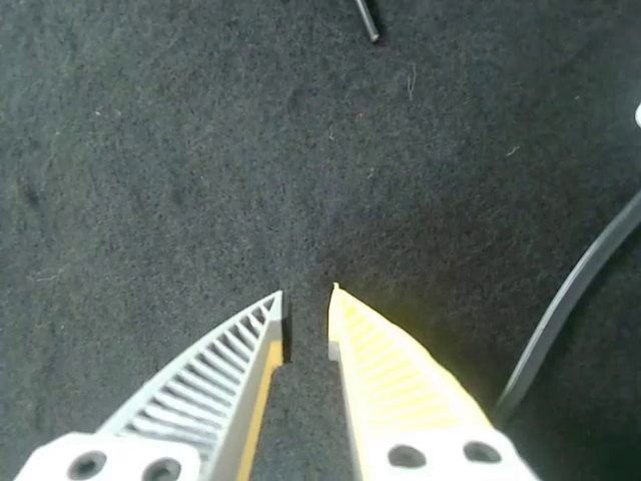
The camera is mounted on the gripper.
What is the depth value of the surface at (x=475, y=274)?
4.9 inches from the camera.

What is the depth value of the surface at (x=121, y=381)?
6.3 inches from the camera.

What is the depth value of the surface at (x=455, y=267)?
5.0 inches from the camera.

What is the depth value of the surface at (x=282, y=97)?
5.6 inches from the camera.

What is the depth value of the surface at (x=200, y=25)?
6.0 inches from the camera.

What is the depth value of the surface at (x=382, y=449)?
2.8 inches from the camera.

